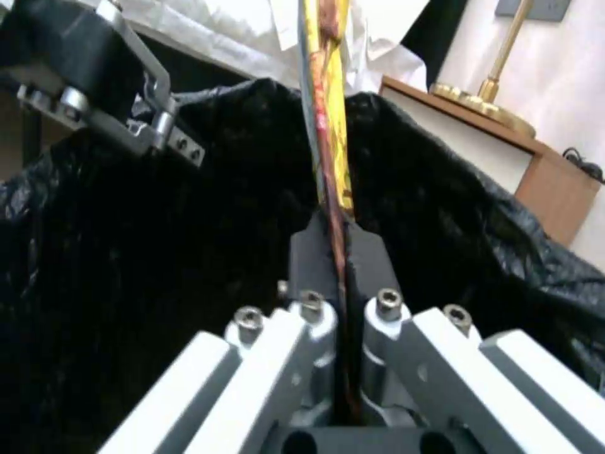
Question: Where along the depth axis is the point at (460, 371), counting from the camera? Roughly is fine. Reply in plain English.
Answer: 6 centimetres or so.

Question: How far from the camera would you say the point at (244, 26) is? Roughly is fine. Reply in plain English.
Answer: The point at (244, 26) sits about 63 centimetres away.

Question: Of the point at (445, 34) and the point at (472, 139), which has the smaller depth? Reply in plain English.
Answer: The point at (472, 139), it seems.

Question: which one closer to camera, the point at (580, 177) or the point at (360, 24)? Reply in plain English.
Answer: The closer one is the point at (580, 177).

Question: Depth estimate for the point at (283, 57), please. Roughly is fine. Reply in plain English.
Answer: I'd estimate 67 centimetres.

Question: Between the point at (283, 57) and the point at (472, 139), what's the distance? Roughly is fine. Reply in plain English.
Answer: My estimate is 41 centimetres.

